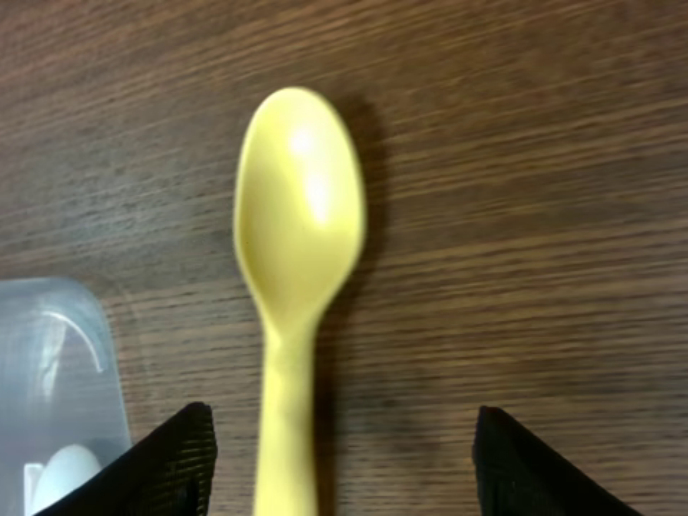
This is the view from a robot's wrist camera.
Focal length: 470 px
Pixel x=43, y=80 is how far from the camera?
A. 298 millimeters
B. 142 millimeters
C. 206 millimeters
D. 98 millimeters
B
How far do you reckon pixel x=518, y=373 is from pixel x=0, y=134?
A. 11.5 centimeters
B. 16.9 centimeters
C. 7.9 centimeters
B
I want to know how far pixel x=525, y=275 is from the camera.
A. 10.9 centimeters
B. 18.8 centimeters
A
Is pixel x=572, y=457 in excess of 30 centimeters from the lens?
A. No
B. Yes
A
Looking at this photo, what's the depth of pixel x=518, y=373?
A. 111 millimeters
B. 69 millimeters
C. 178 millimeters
A
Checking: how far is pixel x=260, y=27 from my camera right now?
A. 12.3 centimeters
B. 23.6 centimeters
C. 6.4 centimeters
A
